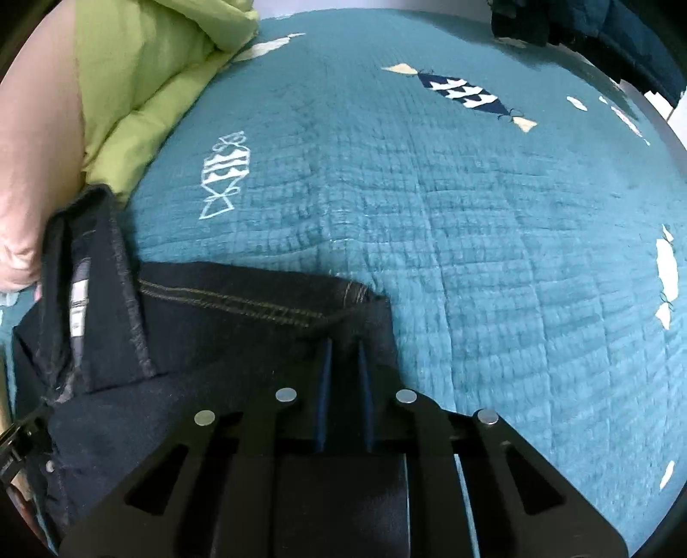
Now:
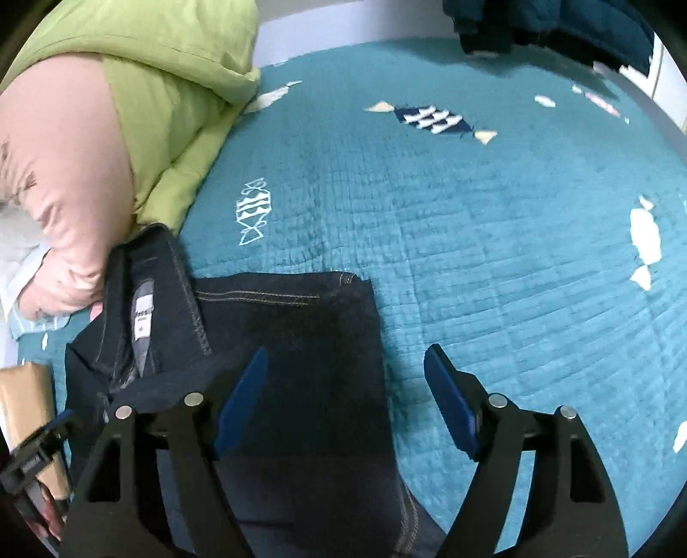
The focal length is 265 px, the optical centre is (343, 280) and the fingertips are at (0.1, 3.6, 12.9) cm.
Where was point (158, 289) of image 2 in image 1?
[93, 276]
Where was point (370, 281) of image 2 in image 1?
[386, 294]
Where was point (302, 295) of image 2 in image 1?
[283, 307]
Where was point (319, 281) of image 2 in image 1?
[311, 290]
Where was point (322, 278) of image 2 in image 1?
[316, 286]
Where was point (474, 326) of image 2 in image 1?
[516, 368]
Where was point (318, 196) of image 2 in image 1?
[316, 160]
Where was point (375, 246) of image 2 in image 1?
[395, 241]
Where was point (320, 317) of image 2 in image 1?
[310, 348]
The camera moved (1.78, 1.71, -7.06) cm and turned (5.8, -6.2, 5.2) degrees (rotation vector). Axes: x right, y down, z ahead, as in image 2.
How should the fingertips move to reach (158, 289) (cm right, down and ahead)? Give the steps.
In image 1: (93, 276)
Lens distortion: significant, but it mostly cancels in the depth
With the camera's turn undone = (93, 276) rotated by (-5.8, 6.2, -5.2) degrees = (143, 322)
Parallax in y = 322 − 289 = 33 px
Pixels from centre = 322 − 280 = 42 px
Depth = (focal length × move down − pixels from centre × move ahead) ÷ parallax = (265 × 1.71 − 42 × (-7.06)) ÷ 33 = (453.15 − (-296.52)) ÷ 33 = 749.67 ÷ 33 = 22.7 cm
Right of the camera ≈ -19.4 cm
Down from the camera ≈ 1.0 cm
Offset = (right, down, depth) − fingertips = (-19.4, 1.0, 22.7) − (0.1, 3.6, 12.9) = (-19.5, -2.6, 9.8) cm
Between the fingers? no
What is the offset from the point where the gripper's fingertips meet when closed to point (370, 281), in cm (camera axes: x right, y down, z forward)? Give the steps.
In image 1: (386, 294)
Lens distortion: small
With the camera's turn undone = (386, 294) rotated by (-5.8, 6.2, -5.2) degrees = (419, 316)
Parallax in x = 419 − 370 = 49 px
Pixels from centre = 419 − 343 = 76 px
Depth = (focal length × move right − pixels from centre × move ahead) ÷ parallax = (265 × 1.78 − 76 × (-7.06)) ÷ 49 = (471.7 − (-536.56)) ÷ 49 = 1008.26 ÷ 49 = 20.6 cm
Right of the camera = (x − centre x) × depth ÷ focal length = (370 − 343) × 20.6 ÷ 265 = 2.1 cm
Down from the camera = (y − centre y) × depth ÷ focal length = (281 − 280) × 20.6 ÷ 265 = 0.1 cm
Offset = (right, down, depth) − fingertips = (2.1, 0.1, 20.6) − (0.1, 3.6, 12.9) = (2.0, -3.5, 7.7) cm
Between the fingers? no
